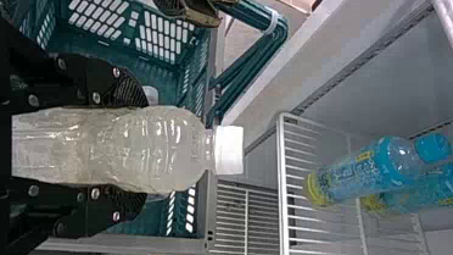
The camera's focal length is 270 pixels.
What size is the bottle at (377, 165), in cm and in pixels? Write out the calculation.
Actual size ≈ 20.1 cm
Edges: (305, 182), (451, 149)
Apparent size = √((451 − 305)² + (182 − 149)²) = 150 px
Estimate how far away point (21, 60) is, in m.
0.101
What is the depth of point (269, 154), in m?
0.699
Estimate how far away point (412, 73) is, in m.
0.394
